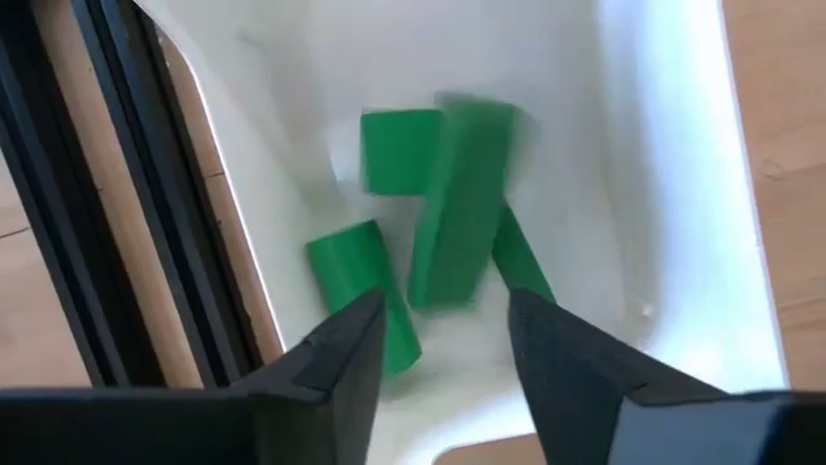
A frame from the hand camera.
Q: I'd like to know the width of the green block seen at (400, 133). [millimeters] Just the number.
A: 28
Q: Please tell me the depth of the green block seen at (400, 133) as seen from the camera. [millimeters] Just the number.
A: 150
